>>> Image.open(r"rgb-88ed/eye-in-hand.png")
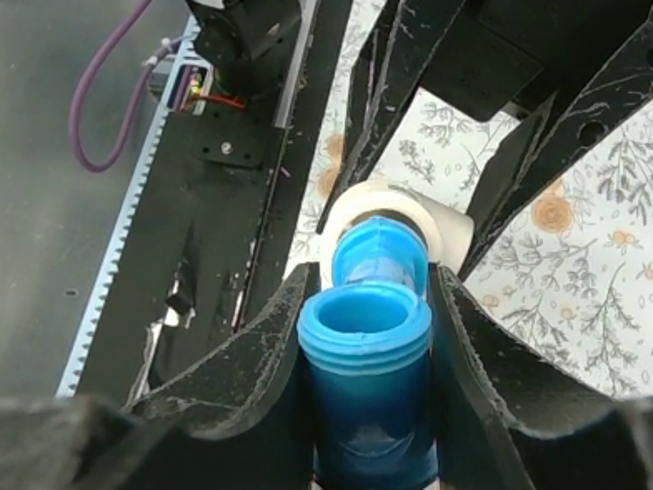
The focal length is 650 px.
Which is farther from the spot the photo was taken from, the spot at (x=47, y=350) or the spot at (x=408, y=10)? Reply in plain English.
Between the spot at (x=47, y=350) and the spot at (x=408, y=10), the greater distance from the camera belongs to the spot at (x=47, y=350).
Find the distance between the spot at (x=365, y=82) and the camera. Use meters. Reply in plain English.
The spot at (x=365, y=82) appears at a camera distance of 0.255 metres.
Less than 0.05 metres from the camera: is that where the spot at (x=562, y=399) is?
no
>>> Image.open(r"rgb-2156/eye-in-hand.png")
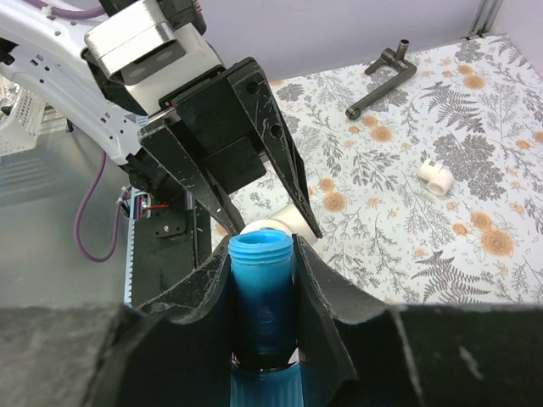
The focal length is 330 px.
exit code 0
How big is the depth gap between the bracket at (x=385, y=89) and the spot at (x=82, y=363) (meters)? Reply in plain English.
The difference in camera distance, the bracket at (x=385, y=89) minus the spot at (x=82, y=363), is 0.668 metres.
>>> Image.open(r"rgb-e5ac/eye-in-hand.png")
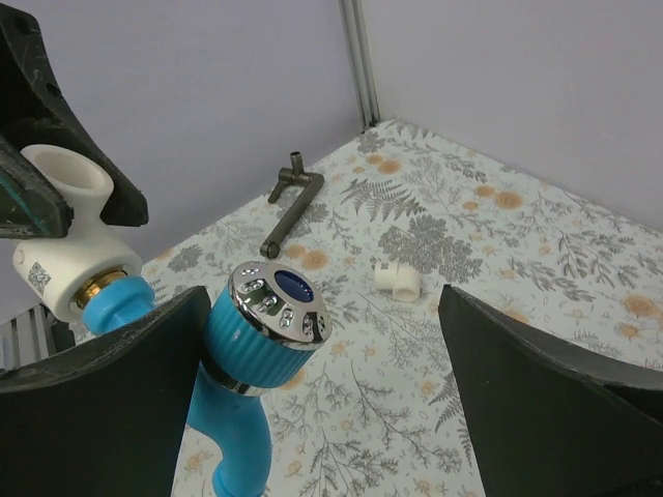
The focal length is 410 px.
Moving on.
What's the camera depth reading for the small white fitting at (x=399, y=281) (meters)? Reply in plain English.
Seen from the camera, the small white fitting at (x=399, y=281) lies at a depth of 0.509 metres.
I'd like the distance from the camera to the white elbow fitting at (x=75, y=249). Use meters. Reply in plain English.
The white elbow fitting at (x=75, y=249) lies at roughly 0.150 metres from the camera.
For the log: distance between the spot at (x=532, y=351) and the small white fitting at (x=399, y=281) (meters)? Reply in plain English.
The small white fitting at (x=399, y=281) lies at a distance from the spot at (x=532, y=351) of about 0.424 metres.
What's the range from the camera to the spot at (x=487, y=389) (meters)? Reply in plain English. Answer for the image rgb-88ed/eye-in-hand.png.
The spot at (x=487, y=389) lies at roughly 0.080 metres from the camera.
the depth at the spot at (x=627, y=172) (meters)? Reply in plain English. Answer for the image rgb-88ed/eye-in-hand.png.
The spot at (x=627, y=172) is at a depth of 0.610 metres.
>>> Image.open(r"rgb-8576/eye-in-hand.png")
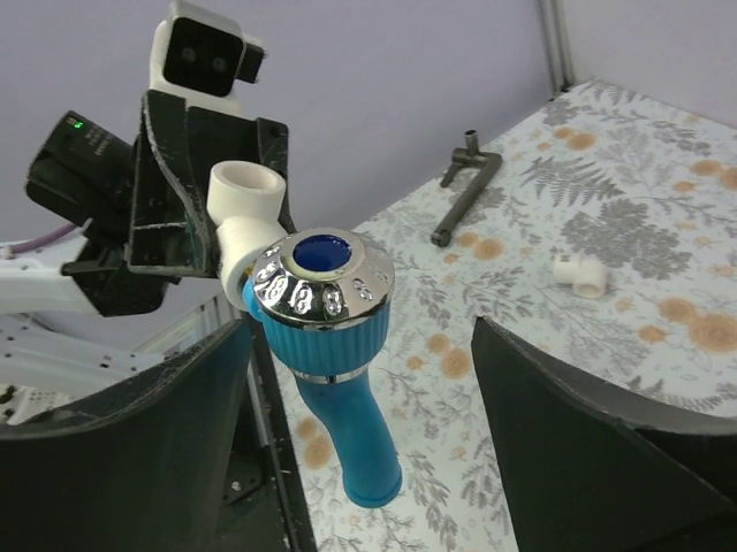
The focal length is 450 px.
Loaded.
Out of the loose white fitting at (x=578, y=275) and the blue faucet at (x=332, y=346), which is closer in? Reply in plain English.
Weighing the loose white fitting at (x=578, y=275) against the blue faucet at (x=332, y=346) for camera distance, the nearer is the blue faucet.
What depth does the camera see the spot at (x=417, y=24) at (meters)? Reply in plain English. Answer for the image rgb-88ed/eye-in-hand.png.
From where the picture was taken, the spot at (x=417, y=24) is about 0.199 metres away.
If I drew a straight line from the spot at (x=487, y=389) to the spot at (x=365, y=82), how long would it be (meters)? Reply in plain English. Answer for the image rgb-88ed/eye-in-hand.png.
The distance separating the spot at (x=487, y=389) and the spot at (x=365, y=82) is roughly 0.193 metres.
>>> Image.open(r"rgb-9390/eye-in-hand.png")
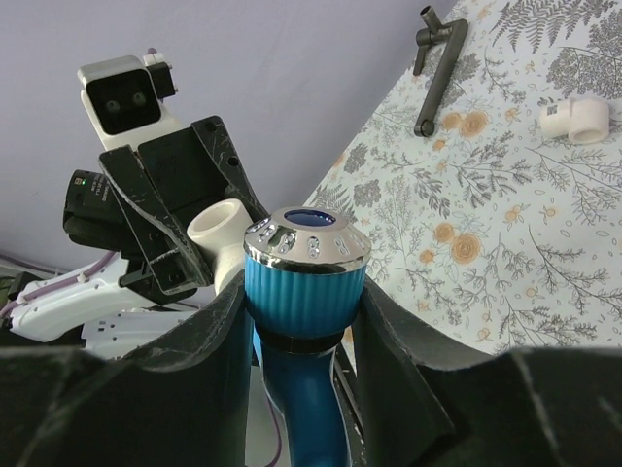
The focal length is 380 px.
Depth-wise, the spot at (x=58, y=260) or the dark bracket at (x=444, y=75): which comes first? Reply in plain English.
The spot at (x=58, y=260) and the dark bracket at (x=444, y=75) differ in depth, and the closer of them is the dark bracket at (x=444, y=75).
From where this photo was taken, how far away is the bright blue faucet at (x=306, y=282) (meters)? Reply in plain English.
Along the camera's viewing axis, the bright blue faucet at (x=306, y=282) is 0.101 metres out.
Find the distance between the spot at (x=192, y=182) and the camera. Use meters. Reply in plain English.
In this image, the depth of the spot at (x=192, y=182) is roughly 0.238 metres.
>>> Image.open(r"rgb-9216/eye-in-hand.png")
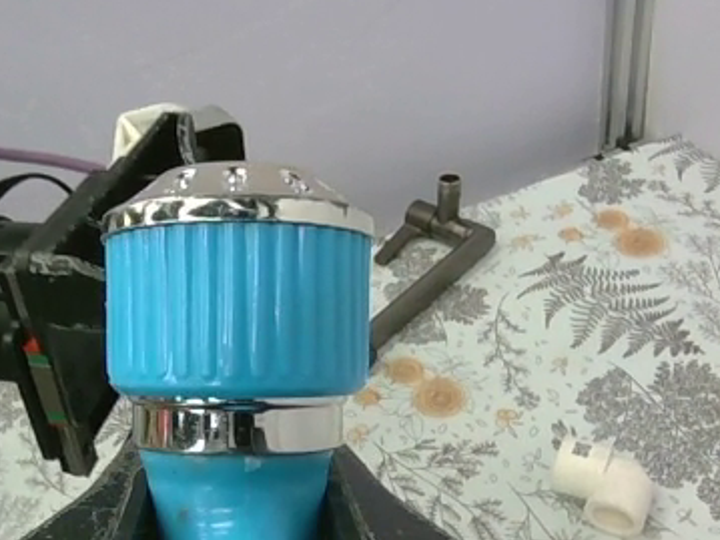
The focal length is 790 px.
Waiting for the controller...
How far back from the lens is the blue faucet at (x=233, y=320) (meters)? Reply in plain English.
The depth of the blue faucet at (x=233, y=320) is 0.102 metres.
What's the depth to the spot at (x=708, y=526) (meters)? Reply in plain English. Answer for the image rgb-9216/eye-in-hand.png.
The distance between the lens and the spot at (x=708, y=526) is 0.490 metres.
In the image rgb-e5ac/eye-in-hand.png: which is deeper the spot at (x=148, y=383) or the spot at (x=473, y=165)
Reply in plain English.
From the camera's viewpoint, the farther of the spot at (x=148, y=383) and the spot at (x=473, y=165) is the spot at (x=473, y=165).
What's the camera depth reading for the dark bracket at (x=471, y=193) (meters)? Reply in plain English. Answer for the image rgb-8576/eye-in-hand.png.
The distance between the camera and the dark bracket at (x=471, y=193) comes out to 0.701 metres.
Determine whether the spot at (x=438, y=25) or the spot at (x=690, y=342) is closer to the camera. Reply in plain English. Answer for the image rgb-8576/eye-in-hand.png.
Between the spot at (x=438, y=25) and the spot at (x=690, y=342), the lens is nearest to the spot at (x=690, y=342).
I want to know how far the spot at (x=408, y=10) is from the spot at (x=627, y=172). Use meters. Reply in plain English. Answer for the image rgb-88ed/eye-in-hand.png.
distance from the spot at (x=408, y=10) to the spot at (x=627, y=172) is roughly 0.492 metres
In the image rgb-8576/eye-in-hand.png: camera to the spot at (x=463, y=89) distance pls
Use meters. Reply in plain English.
From the lens, the spot at (x=463, y=89) is about 0.789 metres away.
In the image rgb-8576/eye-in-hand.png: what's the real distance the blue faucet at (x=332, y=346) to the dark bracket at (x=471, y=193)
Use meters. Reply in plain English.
Measured in 3D, the distance from the blue faucet at (x=332, y=346) to the dark bracket at (x=471, y=193) is 0.606 metres.
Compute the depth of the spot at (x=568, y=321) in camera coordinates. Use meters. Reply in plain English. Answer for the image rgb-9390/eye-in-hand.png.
Looking through the camera, the spot at (x=568, y=321) is about 0.362 metres away.
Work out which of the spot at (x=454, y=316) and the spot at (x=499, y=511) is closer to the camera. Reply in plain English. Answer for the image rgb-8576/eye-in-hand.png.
Between the spot at (x=454, y=316) and the spot at (x=499, y=511), the one more in the foreground is the spot at (x=499, y=511).
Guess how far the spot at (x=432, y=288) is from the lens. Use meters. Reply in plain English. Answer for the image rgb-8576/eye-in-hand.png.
The spot at (x=432, y=288) sits 0.639 metres from the camera.
